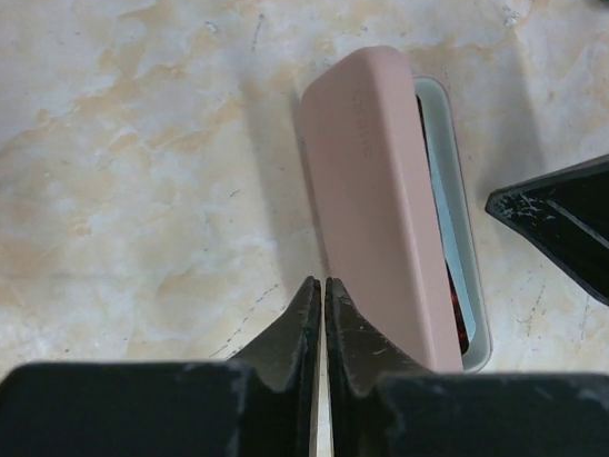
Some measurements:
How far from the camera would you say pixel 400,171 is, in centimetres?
about 14.4 centimetres
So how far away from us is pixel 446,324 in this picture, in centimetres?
about 15.0 centimetres
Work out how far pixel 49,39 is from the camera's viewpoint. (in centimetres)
about 19.8 centimetres
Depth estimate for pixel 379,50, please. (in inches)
about 5.7 inches
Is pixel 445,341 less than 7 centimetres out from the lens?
nope
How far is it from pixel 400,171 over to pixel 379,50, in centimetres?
about 4.1 centimetres
